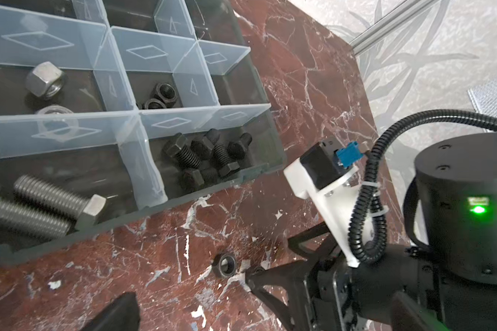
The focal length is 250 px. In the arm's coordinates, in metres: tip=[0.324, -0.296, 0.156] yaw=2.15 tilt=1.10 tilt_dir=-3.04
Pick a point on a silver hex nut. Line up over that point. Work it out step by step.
Silver hex nut: at (43, 79)
Going straight down, the gripper lands at: (137, 303)
Gap right in the picture ≈ -0.097 m
Gap up in the picture ≈ 0.129 m
Picture right, in the arm's axes = (cos(yaw), sin(yaw)) = (cos(2.15), sin(2.15)) = (-0.547, 0.837)
Picture up, in the arm's axes = (-sin(yaw), cos(yaw)) = (-0.837, -0.547)
Move = gap right · picture right + gap up · picture up = -0.097 · (-0.547, 0.837) + 0.129 · (-0.837, -0.547) = (-0.055, -0.152) m
Target = tip + move = (0.324, -0.296) + (-0.055, -0.152) = (0.269, -0.448) m
Distance to move = √((-0.055)² + (-0.152)²) = 0.162 m
Lined up to begin with (within 0.02 m)? 0.162 ≥ 0.02, so no
